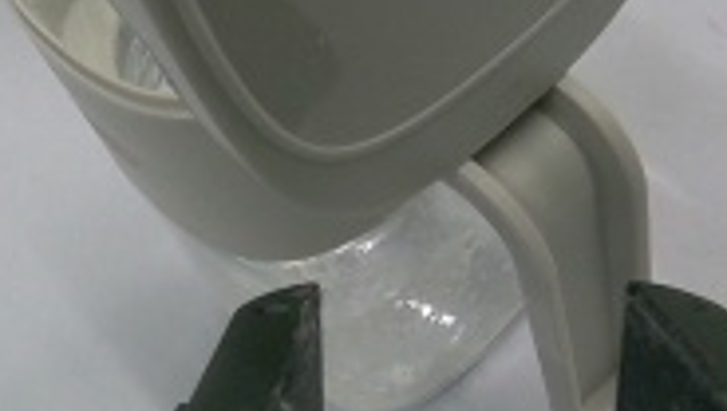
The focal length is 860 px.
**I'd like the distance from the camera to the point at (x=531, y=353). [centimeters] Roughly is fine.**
19 cm

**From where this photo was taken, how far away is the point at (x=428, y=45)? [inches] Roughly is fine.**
4 in

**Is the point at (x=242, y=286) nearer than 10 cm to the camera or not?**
no

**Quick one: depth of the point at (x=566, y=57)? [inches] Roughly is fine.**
5 in

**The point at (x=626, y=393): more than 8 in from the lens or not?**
no

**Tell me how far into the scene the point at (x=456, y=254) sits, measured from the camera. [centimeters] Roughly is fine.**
22 cm

